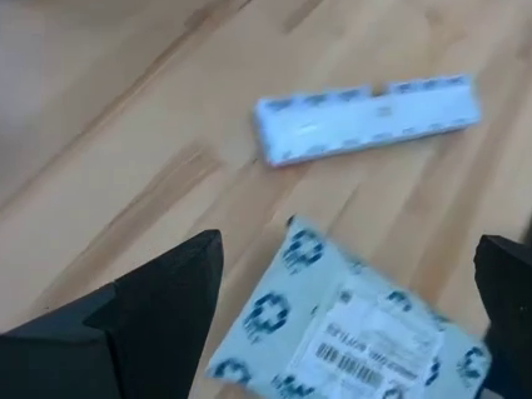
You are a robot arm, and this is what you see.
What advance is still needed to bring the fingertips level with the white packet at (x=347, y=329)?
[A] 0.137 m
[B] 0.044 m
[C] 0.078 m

[A]

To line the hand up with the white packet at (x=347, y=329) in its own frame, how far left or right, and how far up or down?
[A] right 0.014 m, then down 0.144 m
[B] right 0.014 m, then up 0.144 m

[A]

